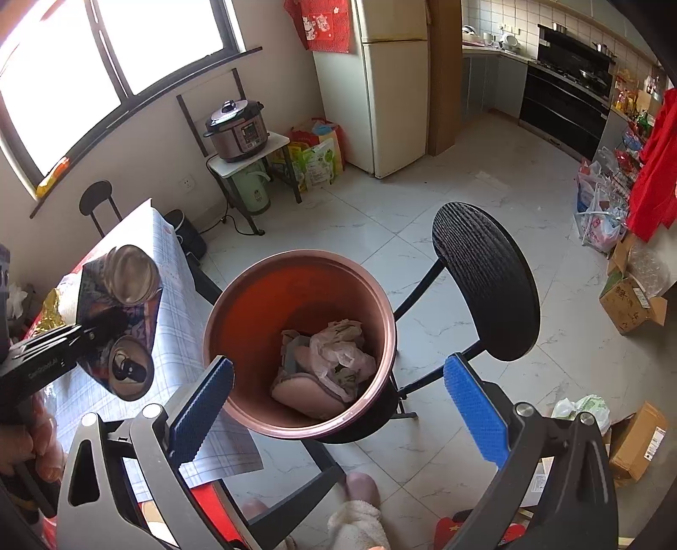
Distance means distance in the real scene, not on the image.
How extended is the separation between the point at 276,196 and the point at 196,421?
164.5 cm

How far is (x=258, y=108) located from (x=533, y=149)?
227.7 centimetres

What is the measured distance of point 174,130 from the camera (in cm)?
102.7

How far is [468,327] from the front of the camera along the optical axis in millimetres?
975

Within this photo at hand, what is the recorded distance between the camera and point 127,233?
468 mm

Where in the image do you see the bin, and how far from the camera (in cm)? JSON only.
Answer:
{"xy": [237, 304], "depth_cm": 37.7}

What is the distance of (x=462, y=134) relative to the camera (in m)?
1.78

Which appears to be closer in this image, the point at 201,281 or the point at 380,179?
the point at 201,281

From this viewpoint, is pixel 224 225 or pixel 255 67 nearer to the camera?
pixel 255 67

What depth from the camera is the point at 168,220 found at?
124.0cm

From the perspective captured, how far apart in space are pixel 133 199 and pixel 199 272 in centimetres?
91.3

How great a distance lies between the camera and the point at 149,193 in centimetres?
115.3

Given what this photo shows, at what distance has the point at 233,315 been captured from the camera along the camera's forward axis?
372 mm

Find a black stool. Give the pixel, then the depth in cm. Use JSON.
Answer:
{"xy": [486, 279], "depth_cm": 29.3}

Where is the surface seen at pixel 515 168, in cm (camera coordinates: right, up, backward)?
(134.9, 85.5, -149.3)

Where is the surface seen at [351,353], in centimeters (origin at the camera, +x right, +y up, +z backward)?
(2.4, -12.0, -42.1)

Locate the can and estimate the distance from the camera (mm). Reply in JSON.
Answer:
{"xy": [122, 325], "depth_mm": 156}

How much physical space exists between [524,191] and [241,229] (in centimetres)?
186.5

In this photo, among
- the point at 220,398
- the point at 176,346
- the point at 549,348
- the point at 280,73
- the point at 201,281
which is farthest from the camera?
the point at 280,73

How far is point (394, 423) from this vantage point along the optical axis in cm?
82.5
